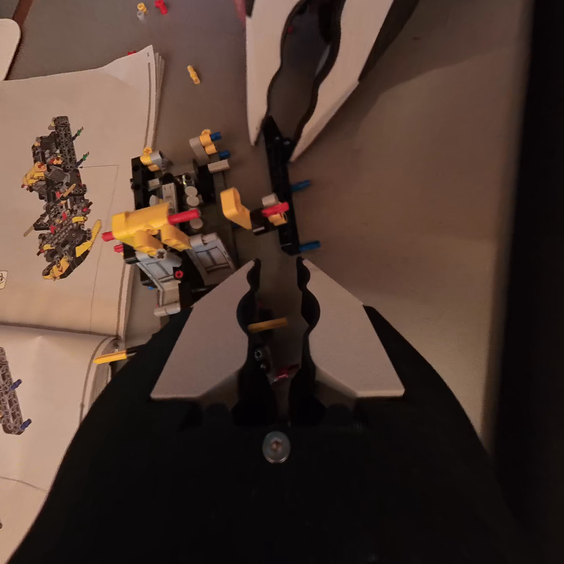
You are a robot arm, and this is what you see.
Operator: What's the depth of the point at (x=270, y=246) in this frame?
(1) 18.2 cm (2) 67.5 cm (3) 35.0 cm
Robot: 1
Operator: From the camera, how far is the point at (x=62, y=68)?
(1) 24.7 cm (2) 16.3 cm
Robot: 1
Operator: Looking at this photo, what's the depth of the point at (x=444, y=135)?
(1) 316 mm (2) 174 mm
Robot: 2
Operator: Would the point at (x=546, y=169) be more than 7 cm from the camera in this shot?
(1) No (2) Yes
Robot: 2
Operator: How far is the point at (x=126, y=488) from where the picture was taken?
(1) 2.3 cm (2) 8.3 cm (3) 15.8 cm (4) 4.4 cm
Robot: 4
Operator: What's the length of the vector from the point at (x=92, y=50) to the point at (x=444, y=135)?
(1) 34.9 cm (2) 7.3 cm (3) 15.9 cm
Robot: 1
